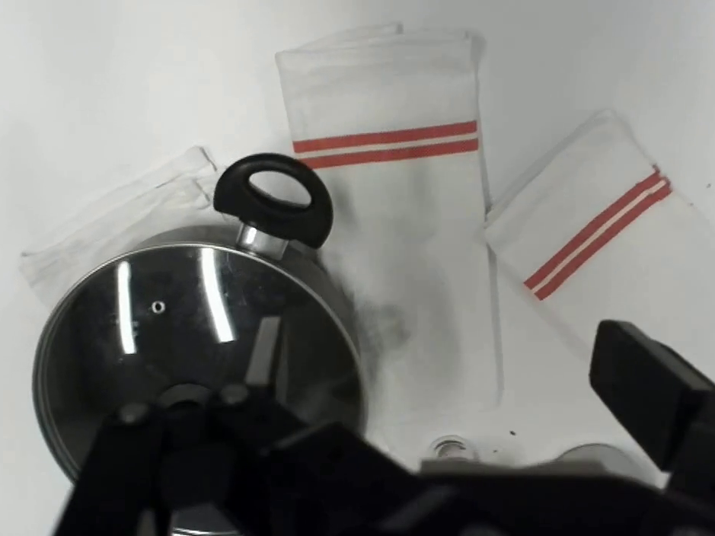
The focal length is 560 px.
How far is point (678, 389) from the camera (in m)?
0.13
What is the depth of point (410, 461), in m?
0.55
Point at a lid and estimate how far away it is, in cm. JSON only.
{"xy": [191, 307], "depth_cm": 38.2}
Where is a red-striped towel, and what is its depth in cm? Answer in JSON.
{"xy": [381, 81], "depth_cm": 44.5}
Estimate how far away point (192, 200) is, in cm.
47.3
